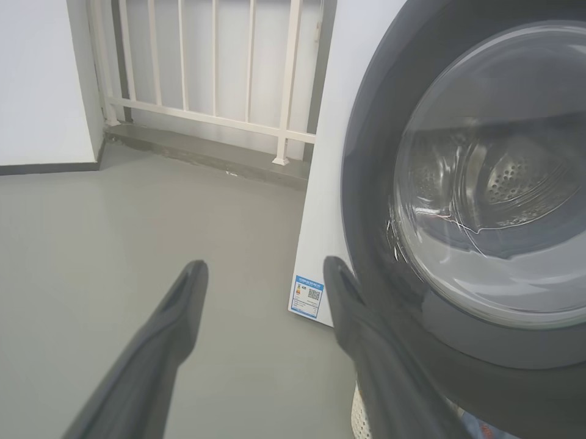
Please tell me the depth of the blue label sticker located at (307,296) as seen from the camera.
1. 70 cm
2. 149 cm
1.
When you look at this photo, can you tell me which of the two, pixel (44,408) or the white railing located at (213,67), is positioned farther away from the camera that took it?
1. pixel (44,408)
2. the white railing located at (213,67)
2.
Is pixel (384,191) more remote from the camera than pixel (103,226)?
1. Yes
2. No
2.
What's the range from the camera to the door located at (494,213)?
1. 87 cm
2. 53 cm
2.
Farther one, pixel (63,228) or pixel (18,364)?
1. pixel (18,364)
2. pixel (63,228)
2.
